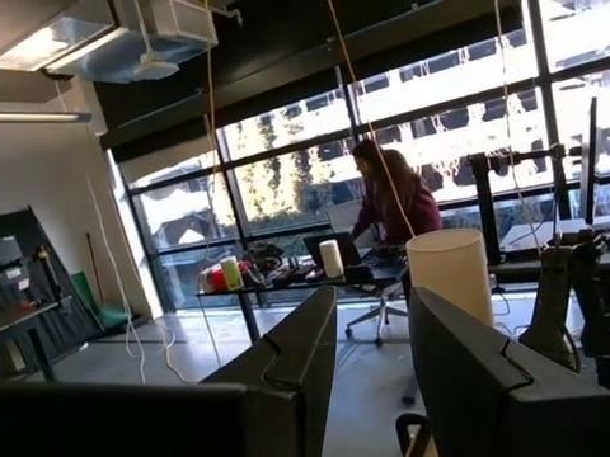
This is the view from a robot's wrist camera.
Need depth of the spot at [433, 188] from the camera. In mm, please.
Around 3540 mm

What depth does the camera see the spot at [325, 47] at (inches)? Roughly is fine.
Around 140 in

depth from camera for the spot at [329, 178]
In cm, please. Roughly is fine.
Around 401 cm

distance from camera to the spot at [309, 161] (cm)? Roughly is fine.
Around 407 cm

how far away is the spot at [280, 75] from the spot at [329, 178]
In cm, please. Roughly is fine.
Around 105 cm

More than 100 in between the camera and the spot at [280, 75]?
Yes

